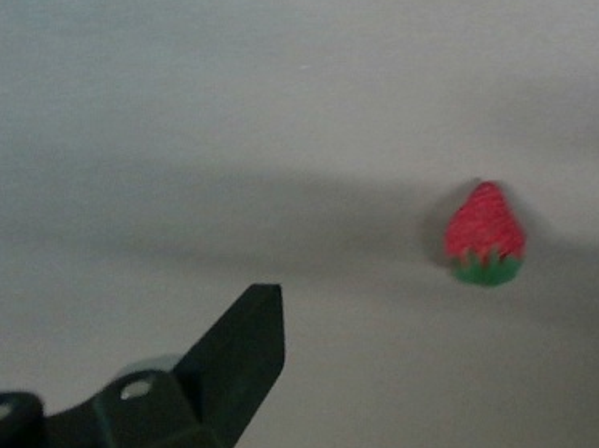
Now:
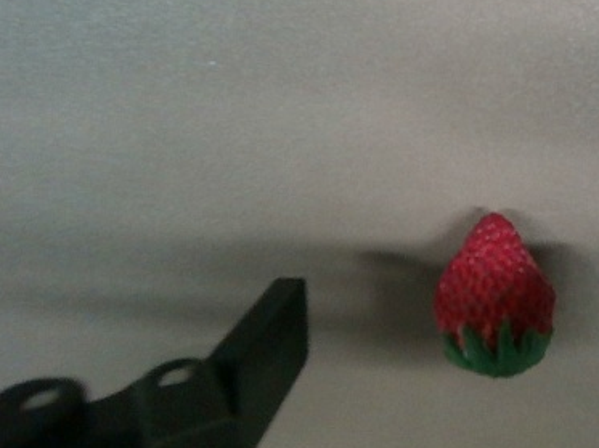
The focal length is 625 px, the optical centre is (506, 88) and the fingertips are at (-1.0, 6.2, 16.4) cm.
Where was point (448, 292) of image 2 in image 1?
[454, 229]
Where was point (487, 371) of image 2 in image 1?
[478, 282]
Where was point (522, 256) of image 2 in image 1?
[508, 210]
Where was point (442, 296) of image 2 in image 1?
[450, 231]
